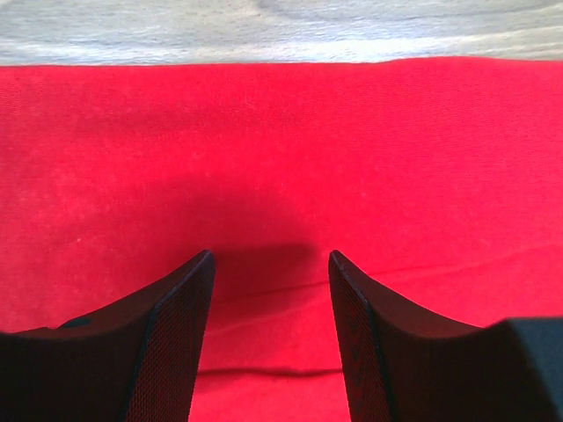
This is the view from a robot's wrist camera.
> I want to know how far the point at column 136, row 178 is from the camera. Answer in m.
0.138 m
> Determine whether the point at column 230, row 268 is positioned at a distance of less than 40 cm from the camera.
yes
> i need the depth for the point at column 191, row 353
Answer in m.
0.115 m
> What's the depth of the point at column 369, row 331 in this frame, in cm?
8.1 cm
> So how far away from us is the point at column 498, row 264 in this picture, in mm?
194 mm
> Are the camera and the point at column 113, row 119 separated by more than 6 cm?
yes
